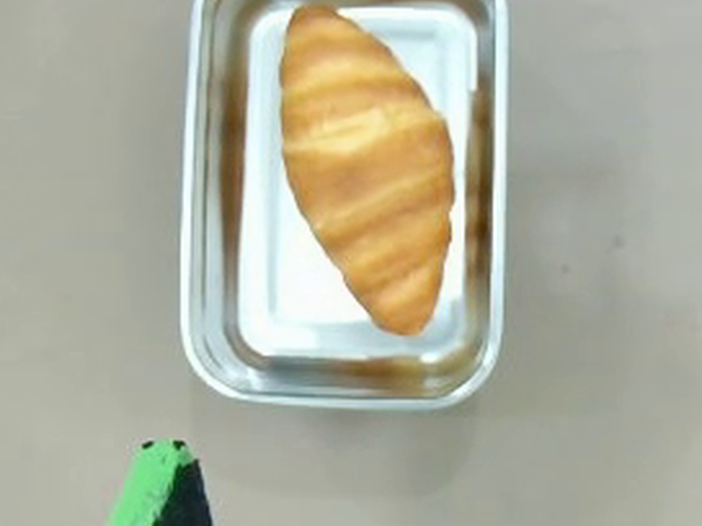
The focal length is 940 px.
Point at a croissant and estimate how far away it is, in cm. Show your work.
Location: (365, 140)
Opposite edges: (362, 29), (374, 323)
Size in the image = sqrt((374 - 362)^2 + (323 - 29)^2) = 294 px
Physical size ≈ 12.4 cm
Depth = focal length * physical size / size in the image = 940 * 12.4 / 294 = 39.6 cm
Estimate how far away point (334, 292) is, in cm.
41.6
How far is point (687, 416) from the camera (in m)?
0.415
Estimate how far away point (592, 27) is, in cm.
41.7
